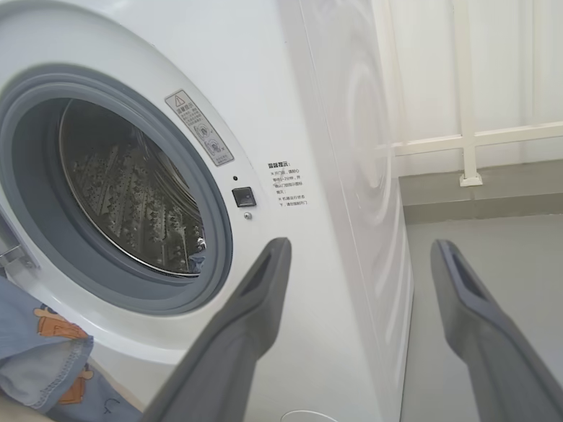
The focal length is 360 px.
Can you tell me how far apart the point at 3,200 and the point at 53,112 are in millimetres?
149

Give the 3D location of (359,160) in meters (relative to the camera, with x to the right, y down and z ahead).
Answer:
(0.102, -0.067, 0.456)

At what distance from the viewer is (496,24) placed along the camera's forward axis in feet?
3.237

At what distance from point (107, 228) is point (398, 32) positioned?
3.322 feet

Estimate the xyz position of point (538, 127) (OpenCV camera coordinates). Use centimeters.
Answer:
(82.1, -27.5, 100.9)

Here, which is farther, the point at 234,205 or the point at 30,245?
the point at 30,245

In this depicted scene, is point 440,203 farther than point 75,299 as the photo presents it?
Yes

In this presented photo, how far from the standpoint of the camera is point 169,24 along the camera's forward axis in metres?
0.325

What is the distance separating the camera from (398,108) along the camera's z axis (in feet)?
3.933

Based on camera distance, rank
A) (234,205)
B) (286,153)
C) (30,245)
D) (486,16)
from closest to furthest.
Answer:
(286,153) → (234,205) → (30,245) → (486,16)

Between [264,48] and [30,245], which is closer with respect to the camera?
[264,48]

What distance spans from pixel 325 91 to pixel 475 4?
97.9cm

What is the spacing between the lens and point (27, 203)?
0.551 meters

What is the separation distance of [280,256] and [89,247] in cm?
59.6

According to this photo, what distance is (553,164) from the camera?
3.634 ft

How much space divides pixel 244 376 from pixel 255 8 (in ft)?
0.950

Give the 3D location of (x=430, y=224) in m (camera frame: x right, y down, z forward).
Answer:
(0.506, 0.045, 1.138)

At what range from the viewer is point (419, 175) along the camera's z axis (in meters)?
1.353

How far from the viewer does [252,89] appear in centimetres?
31.9

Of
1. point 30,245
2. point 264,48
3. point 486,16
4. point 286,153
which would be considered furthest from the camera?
point 486,16

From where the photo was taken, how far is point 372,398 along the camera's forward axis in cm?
44.2

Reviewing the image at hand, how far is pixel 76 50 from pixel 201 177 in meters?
0.171

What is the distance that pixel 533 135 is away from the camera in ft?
3.347
